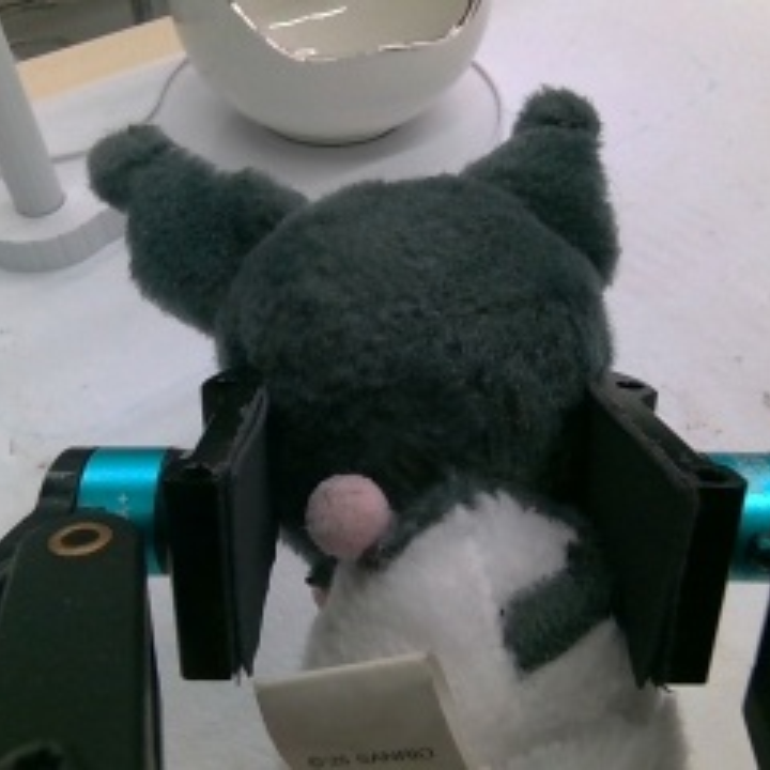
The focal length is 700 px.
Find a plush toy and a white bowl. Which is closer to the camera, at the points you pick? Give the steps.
Plush toy: pixel (360, 328), depth: about 7.9 cm
White bowl: pixel (332, 68), depth: about 26.0 cm
Compare the depths: 7.9 < 26.0
Closer to the camera: plush toy
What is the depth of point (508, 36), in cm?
40.4
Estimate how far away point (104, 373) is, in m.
0.250
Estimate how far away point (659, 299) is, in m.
0.281
